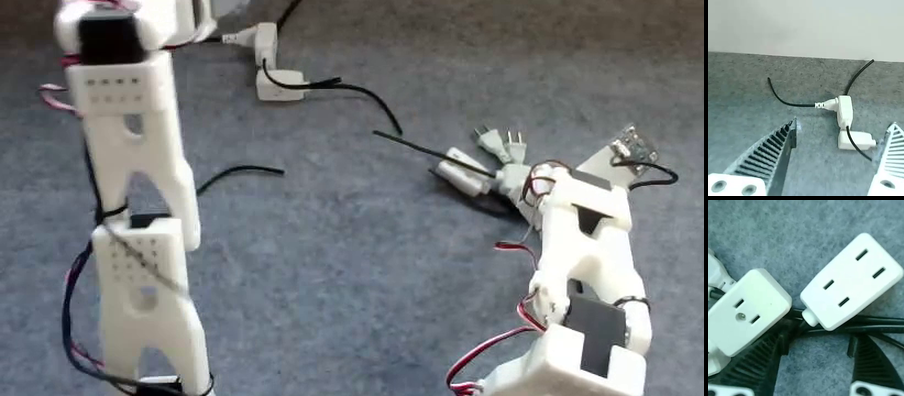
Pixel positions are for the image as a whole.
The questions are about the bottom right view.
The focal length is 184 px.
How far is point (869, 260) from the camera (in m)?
0.108
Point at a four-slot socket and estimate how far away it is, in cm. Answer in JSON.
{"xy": [853, 279], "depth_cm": 11.1}
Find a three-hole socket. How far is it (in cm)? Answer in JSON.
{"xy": [745, 310], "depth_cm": 12.3}
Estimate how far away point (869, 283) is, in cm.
10.9
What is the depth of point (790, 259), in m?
0.155
